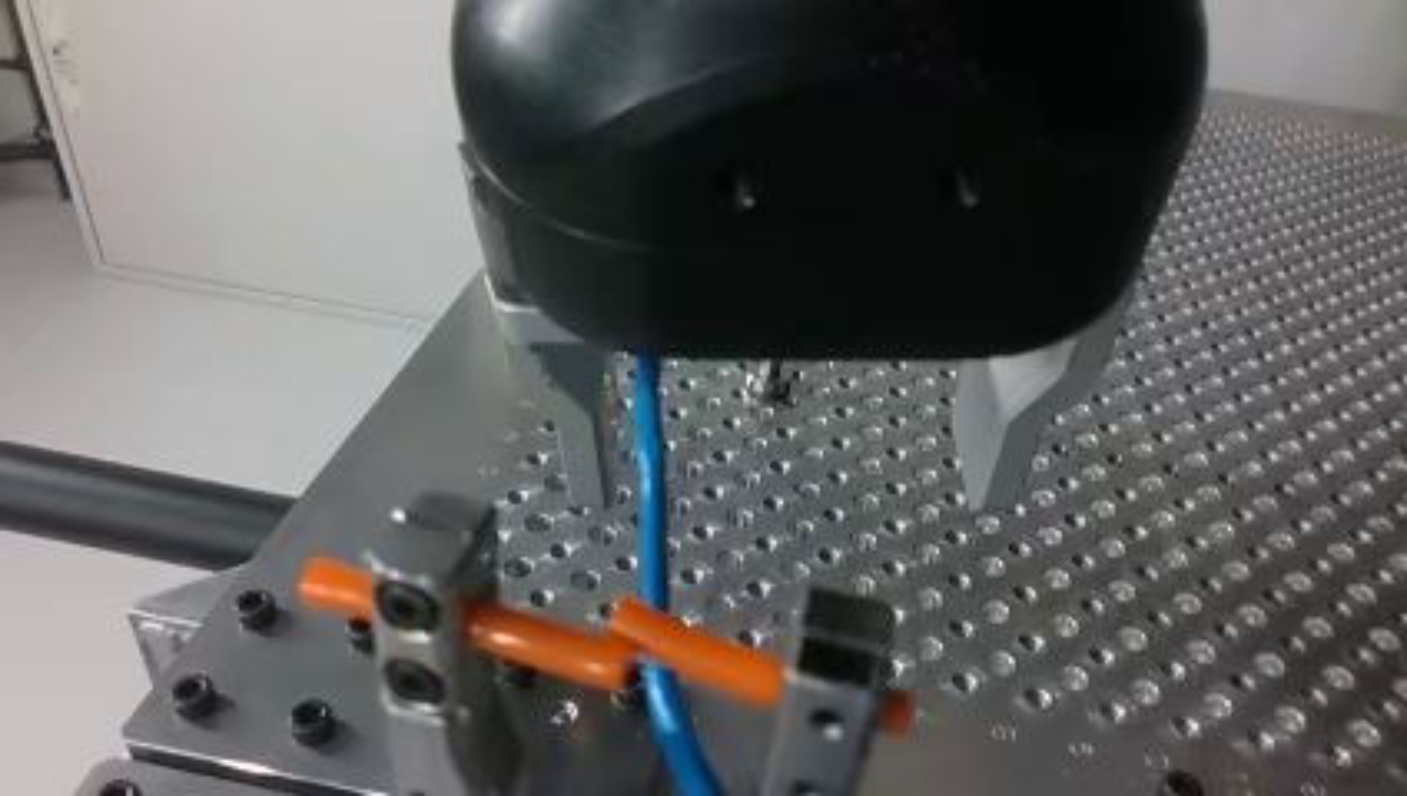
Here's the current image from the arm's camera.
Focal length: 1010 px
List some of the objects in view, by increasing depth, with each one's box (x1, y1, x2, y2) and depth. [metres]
black bolt: [169, 677, 219, 720], 0.243 m
black bolt: [289, 700, 335, 746], 0.245 m
black bolt: [498, 660, 538, 690], 0.257 m
black bolt: [345, 617, 375, 653], 0.264 m
black bolt: [236, 590, 279, 630], 0.268 m
black pipe: [0, 441, 292, 570], 0.341 m

